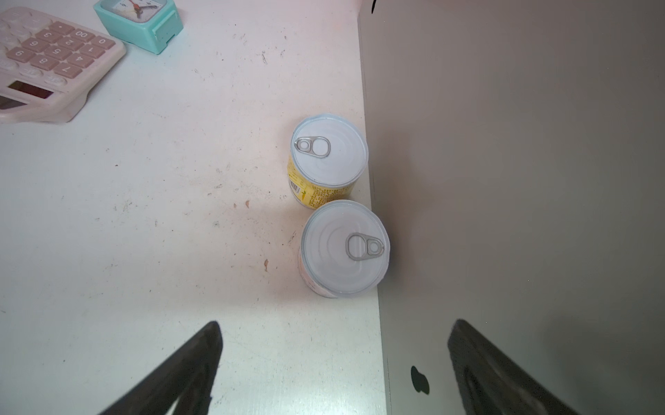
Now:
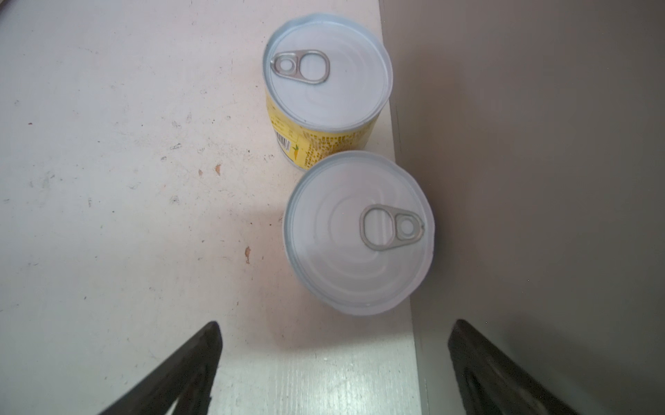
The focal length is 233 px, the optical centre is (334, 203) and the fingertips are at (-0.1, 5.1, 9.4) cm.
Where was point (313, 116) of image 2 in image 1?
[319, 176]
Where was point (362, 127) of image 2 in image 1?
[349, 185]
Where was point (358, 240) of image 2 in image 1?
[344, 254]
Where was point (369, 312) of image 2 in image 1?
[350, 297]
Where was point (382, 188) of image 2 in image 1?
[359, 223]
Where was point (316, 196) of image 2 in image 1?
[320, 226]
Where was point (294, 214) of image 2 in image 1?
[307, 236]
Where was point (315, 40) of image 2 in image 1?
[322, 130]
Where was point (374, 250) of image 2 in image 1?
[354, 260]
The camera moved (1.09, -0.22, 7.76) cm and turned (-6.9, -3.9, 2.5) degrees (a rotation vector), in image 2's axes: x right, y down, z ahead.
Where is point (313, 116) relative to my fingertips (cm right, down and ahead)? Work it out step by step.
Match in image 1: (319, 176)
Lens distortion: small, but non-square pixels can throw off triangulation
Depth by eye ~ 12.7 cm
Right of the camera ~ -1.2 cm
Down from the camera ~ -4.5 cm
From the fingertips = (right, down, depth) - fingertips = (-1.2, -4.5, 12.7) - (-0.1, 5.1, 9.4) = (-1.1, -9.6, 3.3) cm
Between the fingers? no
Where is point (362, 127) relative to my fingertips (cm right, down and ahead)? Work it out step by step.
Match in image 1: (349, 185)
Lens distortion: small, but non-square pixels can throw off triangulation
Depth by eye ~ 13.1 cm
Right of the camera ~ 1.6 cm
Down from the camera ~ -4.0 cm
From the fingertips = (right, down, depth) - fingertips = (1.6, -4.0, 13.1) - (-0.1, 5.1, 9.4) = (1.7, -9.1, 3.7) cm
Between the fingers? no
